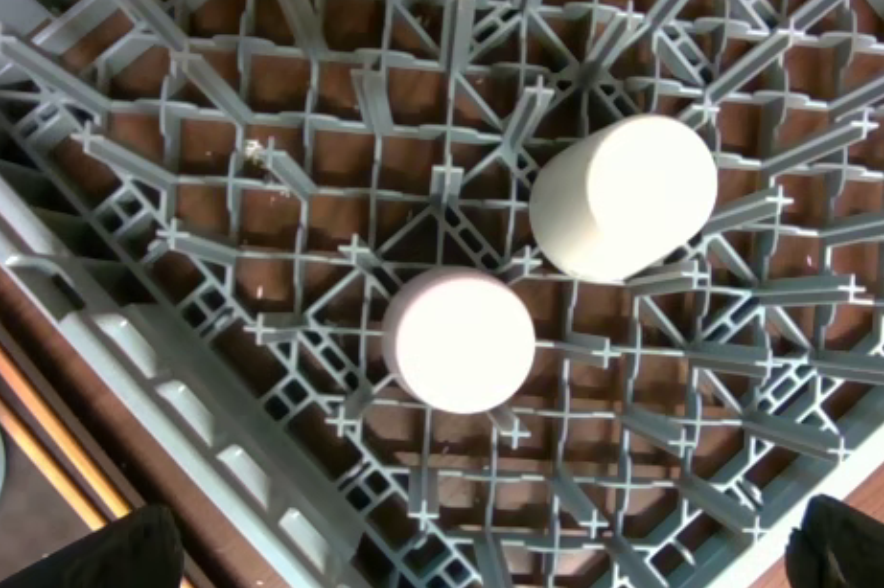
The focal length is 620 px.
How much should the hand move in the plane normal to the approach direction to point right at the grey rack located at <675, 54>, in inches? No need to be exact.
4 to the right; 3 up
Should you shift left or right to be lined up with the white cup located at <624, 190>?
right
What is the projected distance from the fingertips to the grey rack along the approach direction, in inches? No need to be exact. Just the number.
12
